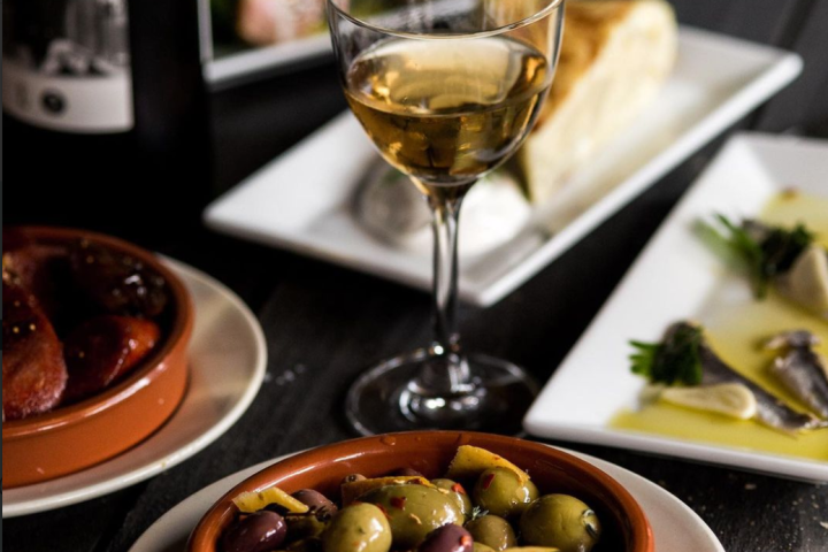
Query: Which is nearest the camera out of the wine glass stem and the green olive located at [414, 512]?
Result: I'd say the green olive.
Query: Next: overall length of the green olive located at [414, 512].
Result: I make the green olive located at [414, 512] about 2.9cm.
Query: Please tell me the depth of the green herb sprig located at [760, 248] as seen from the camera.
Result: Approximately 63.4cm.
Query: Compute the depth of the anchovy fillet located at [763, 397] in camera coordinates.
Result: Depth: 53.1cm.
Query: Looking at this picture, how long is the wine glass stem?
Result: 7.2cm, roughly.
